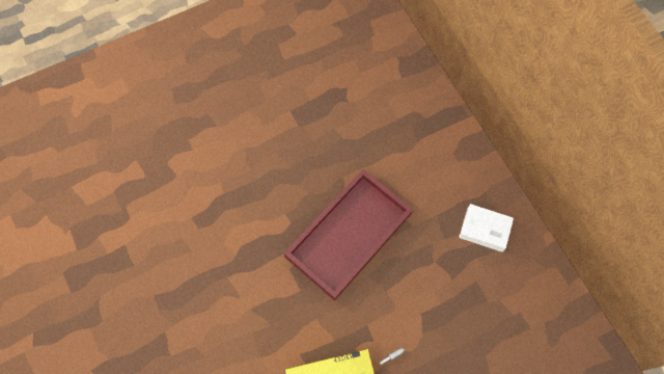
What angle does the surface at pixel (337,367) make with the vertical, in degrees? 90
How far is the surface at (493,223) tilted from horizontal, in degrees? 0
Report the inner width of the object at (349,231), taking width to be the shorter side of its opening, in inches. 3.5
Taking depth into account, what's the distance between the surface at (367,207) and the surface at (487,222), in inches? 7.4
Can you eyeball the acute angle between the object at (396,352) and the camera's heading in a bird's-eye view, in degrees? 58
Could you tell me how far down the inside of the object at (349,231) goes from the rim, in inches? 0.6
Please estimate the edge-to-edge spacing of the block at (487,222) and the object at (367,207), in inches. 3.2
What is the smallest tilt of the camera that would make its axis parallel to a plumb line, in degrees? 21
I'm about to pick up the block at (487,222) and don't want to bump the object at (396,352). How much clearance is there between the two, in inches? 7.7
